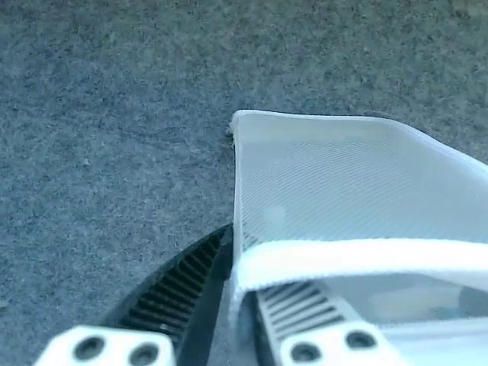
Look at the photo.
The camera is 27.6 centimeters above the table.
